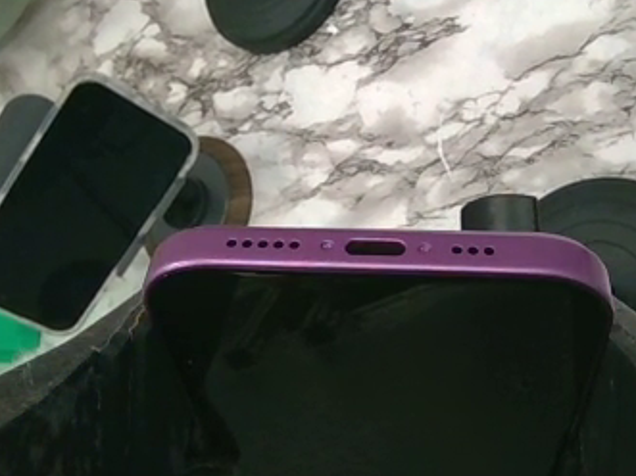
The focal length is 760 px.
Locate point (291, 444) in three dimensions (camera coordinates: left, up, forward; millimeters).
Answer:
(5, -39, 145)

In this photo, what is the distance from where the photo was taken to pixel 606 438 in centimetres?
11.5

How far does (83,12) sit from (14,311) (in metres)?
0.27

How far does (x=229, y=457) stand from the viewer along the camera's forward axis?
14.9cm

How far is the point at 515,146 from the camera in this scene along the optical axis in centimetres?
38.4

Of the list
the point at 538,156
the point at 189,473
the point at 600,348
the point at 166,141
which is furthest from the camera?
the point at 166,141

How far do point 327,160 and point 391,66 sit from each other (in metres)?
0.07

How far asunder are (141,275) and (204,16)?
185 mm

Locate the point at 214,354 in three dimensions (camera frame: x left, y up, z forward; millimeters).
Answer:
(17, -19, 128)

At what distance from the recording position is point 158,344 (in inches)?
4.87

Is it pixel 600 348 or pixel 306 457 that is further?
pixel 306 457

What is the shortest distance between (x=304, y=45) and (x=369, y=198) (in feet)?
0.38

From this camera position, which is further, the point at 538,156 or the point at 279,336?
the point at 538,156

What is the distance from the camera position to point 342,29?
462 mm

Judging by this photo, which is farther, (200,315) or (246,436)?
(246,436)

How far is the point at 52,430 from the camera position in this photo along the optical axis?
9.1cm

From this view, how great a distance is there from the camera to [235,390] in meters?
0.13

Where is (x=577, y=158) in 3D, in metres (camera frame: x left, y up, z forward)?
(-0.130, 0.040, 0.363)

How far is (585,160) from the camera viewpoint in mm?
361

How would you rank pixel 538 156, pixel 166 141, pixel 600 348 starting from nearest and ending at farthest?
pixel 600 348 → pixel 538 156 → pixel 166 141

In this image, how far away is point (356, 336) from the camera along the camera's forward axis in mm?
123

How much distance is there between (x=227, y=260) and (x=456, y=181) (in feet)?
0.99

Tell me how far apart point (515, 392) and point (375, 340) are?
2.6cm
